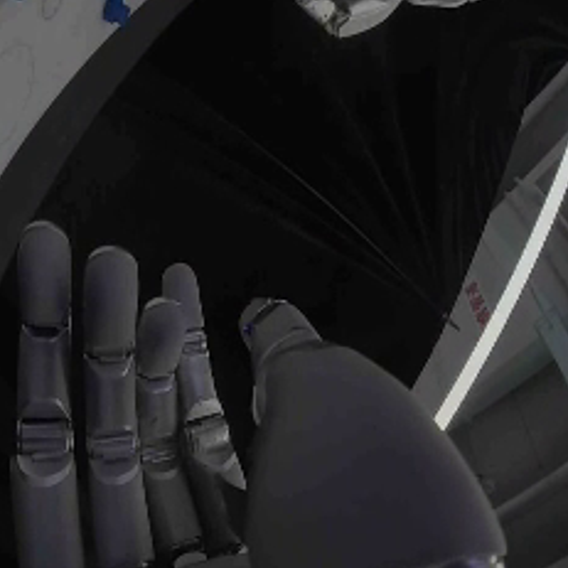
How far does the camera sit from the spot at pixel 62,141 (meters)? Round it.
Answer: roughly 0.30 m
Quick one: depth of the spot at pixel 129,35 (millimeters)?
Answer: roughly 346 mm
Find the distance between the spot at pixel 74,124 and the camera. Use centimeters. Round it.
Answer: roughly 32 cm
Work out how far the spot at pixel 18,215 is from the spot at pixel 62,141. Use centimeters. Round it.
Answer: roughly 8 cm
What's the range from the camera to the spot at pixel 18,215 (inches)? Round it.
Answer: roughly 10 in
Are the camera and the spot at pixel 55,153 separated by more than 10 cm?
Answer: yes
